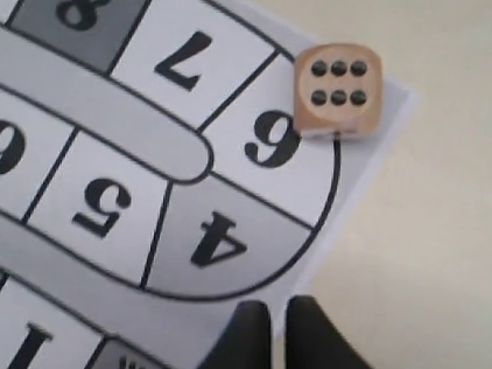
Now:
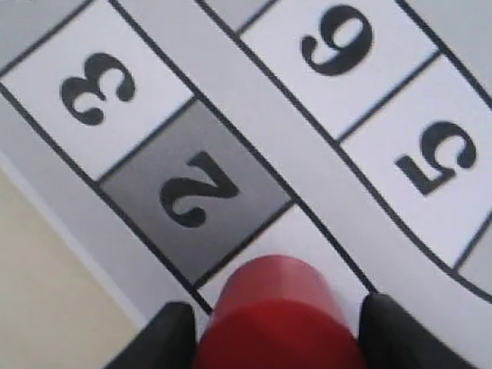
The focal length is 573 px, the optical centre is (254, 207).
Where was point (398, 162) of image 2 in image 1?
[74, 220]
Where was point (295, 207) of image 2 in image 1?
[9, 280]
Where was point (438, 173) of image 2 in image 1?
[106, 218]
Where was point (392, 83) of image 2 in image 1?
[50, 163]
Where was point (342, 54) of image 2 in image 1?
[5, 156]
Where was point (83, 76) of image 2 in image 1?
out of view
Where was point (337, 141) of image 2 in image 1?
[23, 220]
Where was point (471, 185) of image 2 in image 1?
[133, 218]
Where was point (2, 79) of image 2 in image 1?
out of view
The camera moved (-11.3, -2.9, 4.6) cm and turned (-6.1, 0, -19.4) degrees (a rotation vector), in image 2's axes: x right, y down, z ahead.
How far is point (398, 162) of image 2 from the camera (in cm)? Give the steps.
Match in image 1: (74, 220)
Lens distortion: small
With the camera's turn undone = (74, 220) rotated by (6.1, 0, 19.4) degrees = (89, 99)
Parallax in x = 89 - 398 = -309 px
Pixels from centre = 89 - 254 = -165 px
Depth = (focal length × move right - pixels from centre × move ahead) / parallax = (573 × (-11.3) - (-165) × 4.6) / (-309) = (-6474.9 - (-759)) / (-309) = -5715.9 / (-309) = 18.5 cm
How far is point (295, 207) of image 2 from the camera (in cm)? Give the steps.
Match in image 1: (9, 280)
Lens distortion: small
With the camera's turn undone = (9, 280) rotated by (6.1, 0, 19.4) degrees = (9, 134)
Parallax in x = 9 - 295 = -286 px
Pixels from centre = 9 - 254 = -245 px
Depth = (focal length × move right - pixels from centre × move ahead) / parallax = (573 × (-11.3) - (-245) × 4.6) / (-286) = (-6474.9 - (-1127)) / (-286) = -5347.9 / (-286) = 18.7 cm
